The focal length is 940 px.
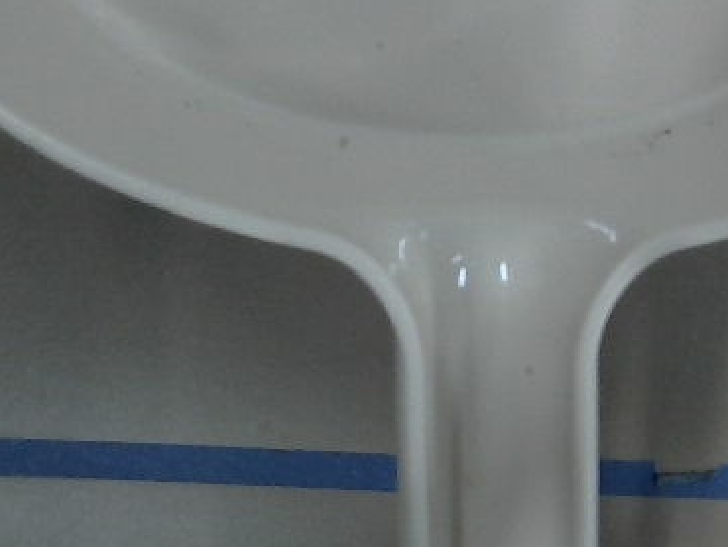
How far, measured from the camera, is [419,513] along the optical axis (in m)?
0.147

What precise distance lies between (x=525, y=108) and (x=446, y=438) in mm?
83

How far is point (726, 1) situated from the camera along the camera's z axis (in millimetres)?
194

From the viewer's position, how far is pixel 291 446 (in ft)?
0.760

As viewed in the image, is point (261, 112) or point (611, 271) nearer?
point (611, 271)

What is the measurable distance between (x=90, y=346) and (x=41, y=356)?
0.039 ft

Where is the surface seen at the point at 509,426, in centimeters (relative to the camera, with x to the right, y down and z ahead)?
(2.3, 2.4, 14.6)

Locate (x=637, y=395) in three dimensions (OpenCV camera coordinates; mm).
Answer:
(67, 30, 226)

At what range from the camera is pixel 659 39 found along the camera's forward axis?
196 mm

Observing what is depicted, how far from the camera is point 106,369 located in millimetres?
229

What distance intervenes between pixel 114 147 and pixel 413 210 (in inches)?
2.10

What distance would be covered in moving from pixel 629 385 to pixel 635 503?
0.032 meters

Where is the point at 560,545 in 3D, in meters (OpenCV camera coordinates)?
(0.031, 0.043, 0.145)

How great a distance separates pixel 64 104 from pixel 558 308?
91 millimetres

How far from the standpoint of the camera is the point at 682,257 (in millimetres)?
219

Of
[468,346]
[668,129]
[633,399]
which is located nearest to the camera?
[468,346]

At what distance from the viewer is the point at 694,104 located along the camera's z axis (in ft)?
0.642

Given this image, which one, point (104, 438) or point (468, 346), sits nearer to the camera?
point (468, 346)

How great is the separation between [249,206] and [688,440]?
12.8 centimetres

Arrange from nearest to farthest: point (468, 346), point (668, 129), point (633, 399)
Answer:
1. point (468, 346)
2. point (668, 129)
3. point (633, 399)

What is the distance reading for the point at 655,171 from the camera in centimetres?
17.9

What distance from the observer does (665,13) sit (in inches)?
7.70

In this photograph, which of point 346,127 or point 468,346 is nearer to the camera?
point 468,346
